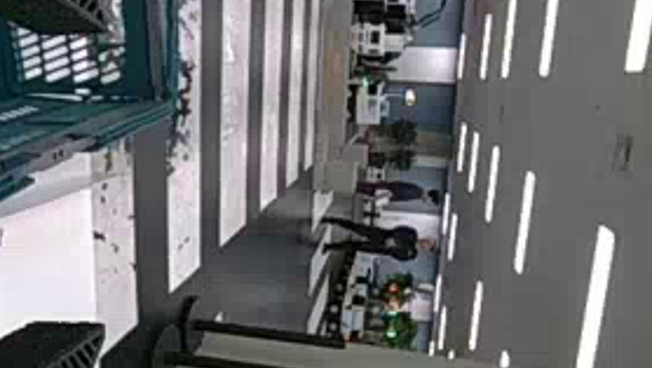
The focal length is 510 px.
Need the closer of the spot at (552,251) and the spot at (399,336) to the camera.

spot at (552,251)

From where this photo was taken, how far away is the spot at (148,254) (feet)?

7.6

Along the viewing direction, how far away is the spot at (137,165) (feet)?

7.0

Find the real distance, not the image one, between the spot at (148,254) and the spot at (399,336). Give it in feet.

30.1

